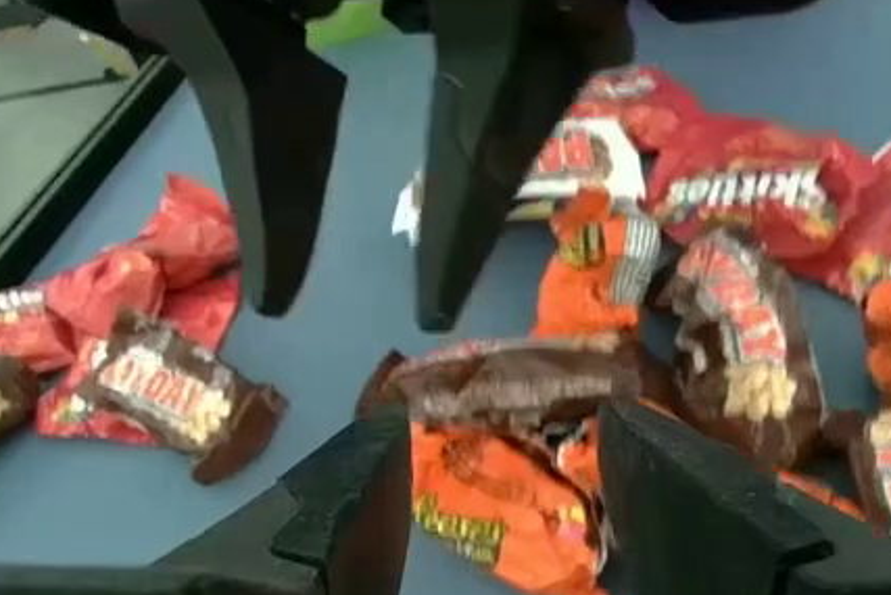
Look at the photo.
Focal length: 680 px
Say whether the dark brown candy at x=161, y=378 is left of the gripper.
Answer:
yes
How far does the camera sit from the dark brown candy at x=161, y=378?
Answer:
24.8 cm
